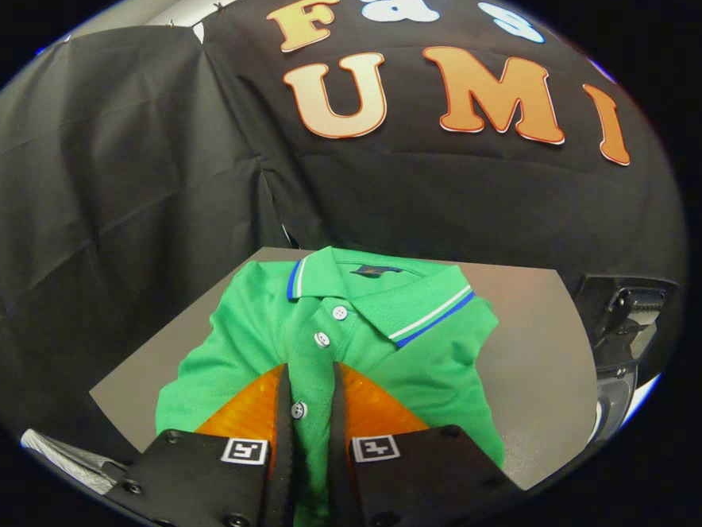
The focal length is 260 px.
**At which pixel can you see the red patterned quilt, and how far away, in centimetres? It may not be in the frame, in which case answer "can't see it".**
can't see it

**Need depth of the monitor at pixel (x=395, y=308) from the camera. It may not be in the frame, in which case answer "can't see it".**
can't see it

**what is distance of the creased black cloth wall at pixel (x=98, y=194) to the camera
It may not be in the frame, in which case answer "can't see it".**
41.9 cm

